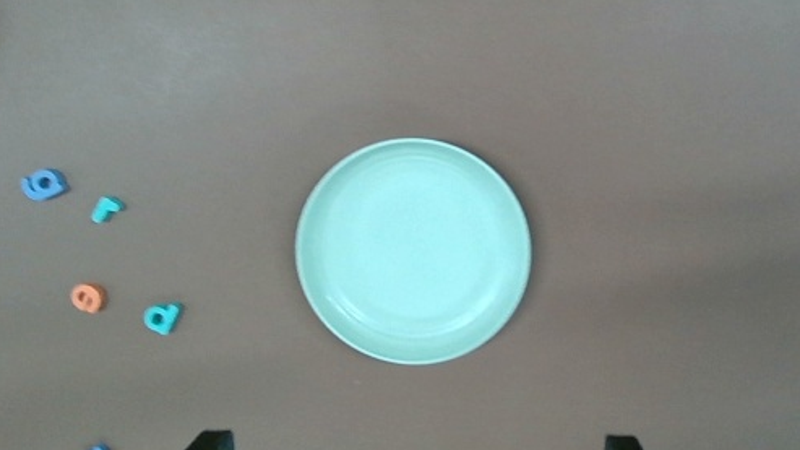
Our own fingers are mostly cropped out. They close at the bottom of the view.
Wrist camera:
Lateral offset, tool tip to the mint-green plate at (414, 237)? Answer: Looks like 3.1 cm to the left.
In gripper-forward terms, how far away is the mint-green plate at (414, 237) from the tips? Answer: 39.4 cm.
